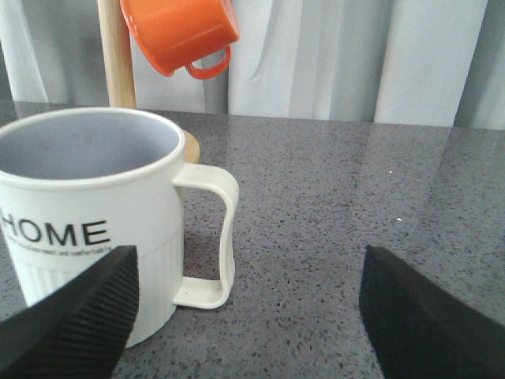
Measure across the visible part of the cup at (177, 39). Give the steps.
Real size ≈ 7.6 cm
Edge pixels: (136, 39), (237, 39)
Size in the image = 237 - 136 = 101 px
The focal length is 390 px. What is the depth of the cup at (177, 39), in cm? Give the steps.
Depth = focal length × real size / size in the image = 390 × 7.6 / 101 = 29.3 cm
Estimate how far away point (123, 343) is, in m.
0.105
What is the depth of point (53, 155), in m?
0.199
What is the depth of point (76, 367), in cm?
7.8
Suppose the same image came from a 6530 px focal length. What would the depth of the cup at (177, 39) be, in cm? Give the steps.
Depth = focal length × real size / size in the image = 6530 × 7.6 / 101 = 491.4 cm
